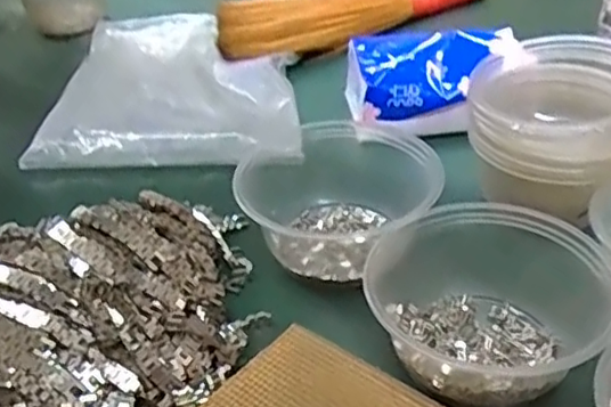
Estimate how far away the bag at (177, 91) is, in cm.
67.8
